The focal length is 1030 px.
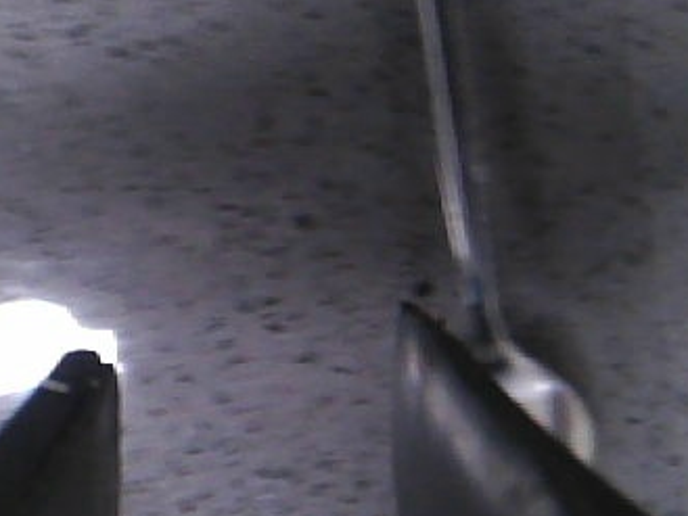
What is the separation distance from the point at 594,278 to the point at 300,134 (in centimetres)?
6.4

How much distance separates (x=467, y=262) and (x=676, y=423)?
53 mm

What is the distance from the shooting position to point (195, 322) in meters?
0.197

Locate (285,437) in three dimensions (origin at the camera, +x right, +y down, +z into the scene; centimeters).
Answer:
(-1.2, 3.4, 20.4)

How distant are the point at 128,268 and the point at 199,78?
38 millimetres

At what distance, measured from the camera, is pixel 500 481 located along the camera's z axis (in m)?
0.087

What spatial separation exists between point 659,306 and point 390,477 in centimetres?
6.2

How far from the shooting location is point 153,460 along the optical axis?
7.89 inches

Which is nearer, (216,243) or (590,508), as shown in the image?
(590,508)

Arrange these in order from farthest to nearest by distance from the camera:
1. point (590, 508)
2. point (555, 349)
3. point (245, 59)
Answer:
1. point (555, 349)
2. point (245, 59)
3. point (590, 508)

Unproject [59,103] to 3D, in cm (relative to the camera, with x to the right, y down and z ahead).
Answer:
(-5.2, -2.8, 18.5)

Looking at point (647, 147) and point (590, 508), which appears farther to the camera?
point (647, 147)

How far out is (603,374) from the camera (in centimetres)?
21.2

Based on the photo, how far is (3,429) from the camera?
0.094 metres

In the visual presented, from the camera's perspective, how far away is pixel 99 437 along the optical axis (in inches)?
4.05

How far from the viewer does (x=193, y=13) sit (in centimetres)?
18.6

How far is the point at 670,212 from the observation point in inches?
8.20

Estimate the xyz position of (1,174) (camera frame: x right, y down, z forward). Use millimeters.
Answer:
(-63, -15, 185)

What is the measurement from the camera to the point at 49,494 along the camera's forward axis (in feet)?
0.280

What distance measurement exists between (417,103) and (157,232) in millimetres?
55

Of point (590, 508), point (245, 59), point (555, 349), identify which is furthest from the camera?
point (555, 349)

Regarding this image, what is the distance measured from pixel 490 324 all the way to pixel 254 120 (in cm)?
6.1
